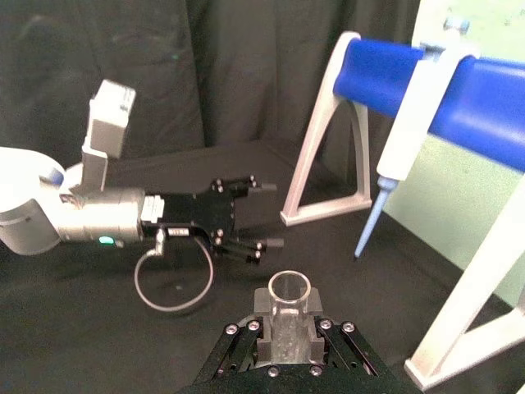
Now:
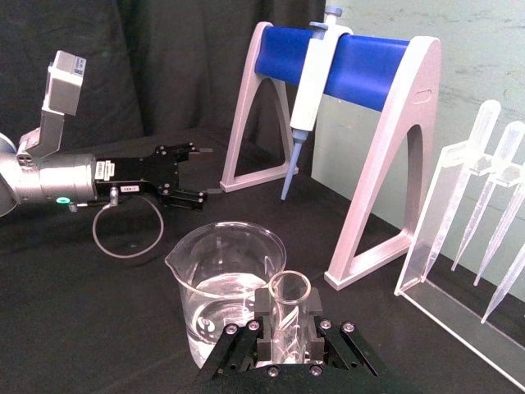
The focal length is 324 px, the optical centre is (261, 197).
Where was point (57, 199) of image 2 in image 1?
[99, 239]
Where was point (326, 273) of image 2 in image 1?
[407, 362]
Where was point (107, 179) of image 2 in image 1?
[154, 221]
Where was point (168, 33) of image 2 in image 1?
[238, 39]
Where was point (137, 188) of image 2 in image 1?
[186, 231]
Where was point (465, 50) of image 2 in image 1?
out of view
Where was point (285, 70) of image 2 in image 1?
[374, 94]
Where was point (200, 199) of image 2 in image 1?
[257, 253]
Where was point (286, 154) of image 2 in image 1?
[359, 185]
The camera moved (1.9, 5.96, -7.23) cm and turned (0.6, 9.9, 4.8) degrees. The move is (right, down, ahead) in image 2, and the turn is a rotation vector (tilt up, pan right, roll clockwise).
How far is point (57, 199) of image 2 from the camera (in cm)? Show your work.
Same point in image 1: (99, 239)
Lens distortion: small
With the camera's turn undone = (99, 239) rotated by (-0.6, -9.9, -4.8) degrees = (26, 265)
Shift in y = 265 - 199 = 66 px
Pixels from centre = 265 - 197 = 68 px
Depth = (focal length * move down - pixels from centre * move ahead) / shift = (324 * 5.96 - 68 * (-7.23)) / 66 = (1931.04 - (-491.64)) / 66 = 2422.68 / 66 = 36.7 cm
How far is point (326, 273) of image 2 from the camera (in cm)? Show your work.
Same point in image 1: (407, 362)
Lens distortion: small
With the camera's turn undone = (407, 362) rotated by (-0.6, -9.9, -4.8) degrees = (357, 346)
Shift in y = 346 - 273 = 73 px
Pixels from centre = 346 - 197 = 149 px
Depth = (focal length * move down - pixels from centre * move ahead) / shift = (324 * 5.96 - 149 * (-7.23)) / 73 = (1931.04 - (-1077.27)) / 73 = 3008.31 / 73 = 41.2 cm
